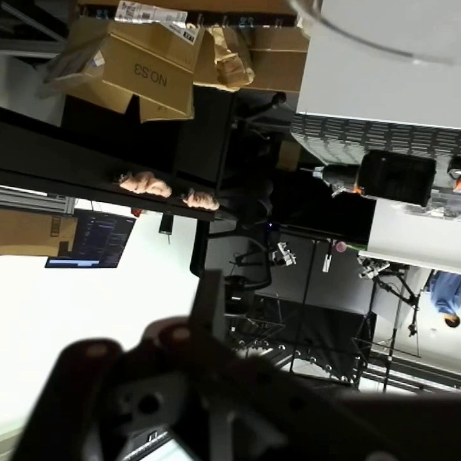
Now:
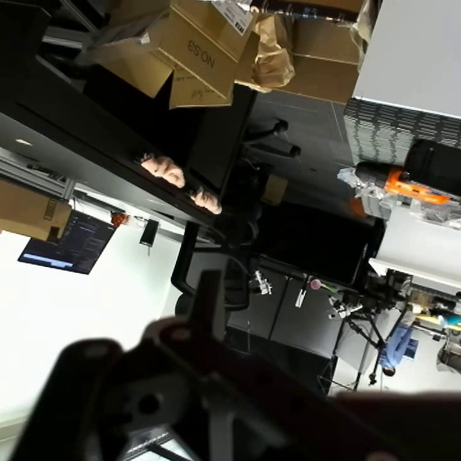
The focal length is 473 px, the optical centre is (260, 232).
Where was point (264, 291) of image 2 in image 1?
[289, 262]
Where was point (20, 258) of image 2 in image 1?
[47, 264]
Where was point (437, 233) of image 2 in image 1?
[422, 223]
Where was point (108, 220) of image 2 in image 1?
[127, 213]
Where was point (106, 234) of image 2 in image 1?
[127, 227]
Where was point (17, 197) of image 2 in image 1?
[19, 222]
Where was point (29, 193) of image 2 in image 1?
[31, 215]
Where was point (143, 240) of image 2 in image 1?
[162, 229]
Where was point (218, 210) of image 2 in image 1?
[215, 206]
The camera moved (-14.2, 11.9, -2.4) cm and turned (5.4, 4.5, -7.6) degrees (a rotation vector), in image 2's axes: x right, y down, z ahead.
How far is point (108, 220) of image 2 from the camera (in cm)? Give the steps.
In image 1: (127, 213)
Lens distortion: small
Corrected for the turn = (127, 213) rotated by (-5.4, -4.5, 7.6) degrees = (87, 237)
Disparity in x = 87 − 108 = -21 px
Pixels from centre = 87 − 260 = -173 px
Depth = (focal length × move right − pixels from centre × move ahead) ÷ disparity = (473 × (-14.2) − (-173) × (-2.4)) ÷ (-21) = (-6716.6 − 415.2) ÷ (-21) = -7131.8 ÷ (-21) = 339.6 cm
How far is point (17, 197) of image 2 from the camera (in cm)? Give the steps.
In image 1: (19, 222)
Lens distortion: small
Corrected for the turn = (19, 222) rotated by (-5.4, -4.5, 7.6) degrees = (-29, 231)
Disparity in x = -29 − 17 = -46 px
Pixels from centre = -29 − 260 = -289 px
Depth = (focal length × move right − pixels from centre × move ahead) ÷ disparity = (473 × (-14.2) − (-289) × (-2.4)) ÷ (-46) = (-6716.6 − 693.6) ÷ (-46) = -7410.2 ÷ (-46) = 161.1 cm
